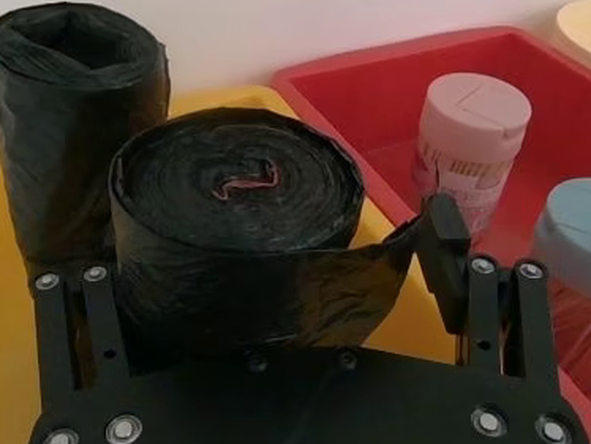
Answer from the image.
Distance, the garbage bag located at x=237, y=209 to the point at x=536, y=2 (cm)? My estimate is 37.0 centimetres.
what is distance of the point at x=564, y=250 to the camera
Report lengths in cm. That's 24.4 centimetres.
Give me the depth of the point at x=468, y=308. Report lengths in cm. 14.5 centimetres from the camera.
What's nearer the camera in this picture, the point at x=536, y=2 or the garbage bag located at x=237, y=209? Looks like the garbage bag located at x=237, y=209.
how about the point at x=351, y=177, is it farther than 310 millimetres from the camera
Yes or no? No.
